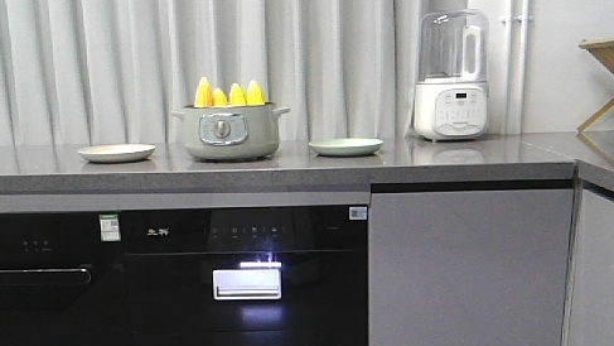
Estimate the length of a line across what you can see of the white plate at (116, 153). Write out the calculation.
Real size ≈ 18.1 cm
Edges: (78, 153), (151, 153)
Size in pixels = 151 − 78 = 73 px
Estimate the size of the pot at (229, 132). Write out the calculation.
Real size ≈ 23.7 cm
Edges: (183, 134), (277, 130)
Size in pixels = √((277 − 183)² + (134 − 130)²) = 94 px
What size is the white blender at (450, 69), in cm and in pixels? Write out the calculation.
Real size ≈ 37.0 cm
Edges: (450, 11), (450, 139)
Size in pixels = 139 − 11 = 128 px
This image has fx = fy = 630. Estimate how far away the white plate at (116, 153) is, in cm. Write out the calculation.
Depth = focal length × real size / size in pixels = 630 × 18.1 / 73 = 156.2 cm
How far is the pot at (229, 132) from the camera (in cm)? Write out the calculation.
Depth = focal length × real size / size in pixels = 630 × 23.7 / 94 = 158.8 cm
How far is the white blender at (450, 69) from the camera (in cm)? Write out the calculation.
Depth = focal length × real size / size in pixels = 630 × 37.0 / 128 = 182.1 cm
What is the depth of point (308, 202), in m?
1.462
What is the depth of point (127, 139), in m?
2.094
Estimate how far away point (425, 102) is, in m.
1.847
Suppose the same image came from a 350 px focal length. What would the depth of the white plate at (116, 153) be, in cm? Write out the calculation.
Depth = focal length × real size / size in pixels = 350 × 18.1 / 73 = 86.8 cm
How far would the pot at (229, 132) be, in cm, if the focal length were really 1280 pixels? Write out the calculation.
Depth = focal length × real size / size in pixels = 1280 × 23.7 / 94 = 322.7 cm
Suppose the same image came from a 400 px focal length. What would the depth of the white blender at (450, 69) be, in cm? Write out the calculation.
Depth = focal length × real size / size in pixels = 400 × 37.0 / 128 = 115.6 cm
